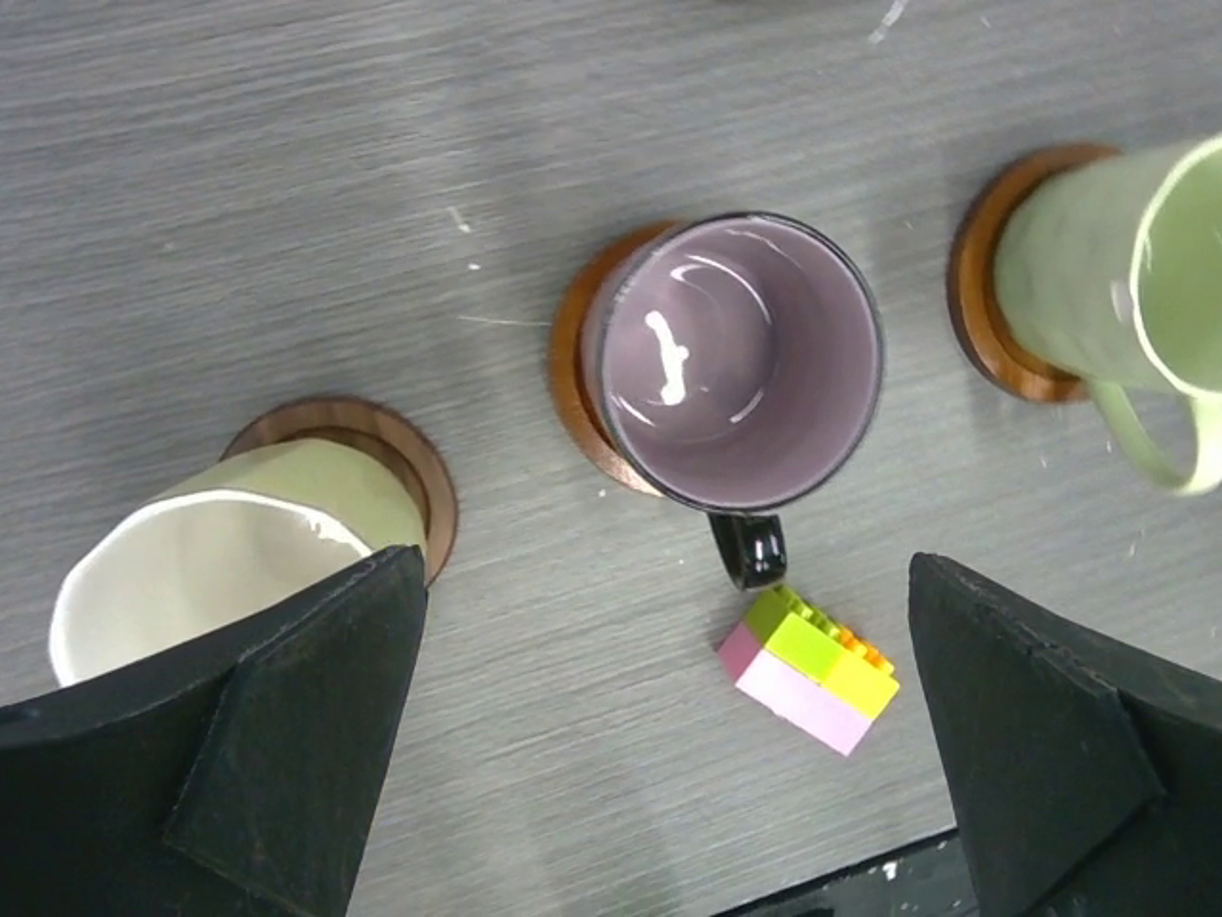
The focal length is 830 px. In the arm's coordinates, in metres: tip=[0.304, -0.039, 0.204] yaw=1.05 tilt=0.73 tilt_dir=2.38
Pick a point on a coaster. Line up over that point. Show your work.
Coaster: pixel (337, 419)
Where the gripper would land: (575, 434)
Error right in the image ≈ -0.088 m
Error up in the image ≈ 0.009 m
Image right, in the arm's axes = (cos(yaw), sin(yaw)) = (cos(1.05), sin(1.05)) = (0.498, 0.867)
Image up, in the arm's axes = (-sin(yaw), cos(yaw)) = (-0.867, 0.498)
Move = error right · image right + error up · image up = -0.088 · (0.498, 0.867) + 0.009 · (-0.867, 0.498) = (-0.052, -0.072) m
New position = tip + move = (0.304, -0.039) + (-0.052, -0.072) = (0.252, -0.111) m
Distance to move = √((-0.052)² + (-0.072)²) = 0.089 m
Already lined up (within 0.02 m)? 0.089 ≥ 0.02, so no
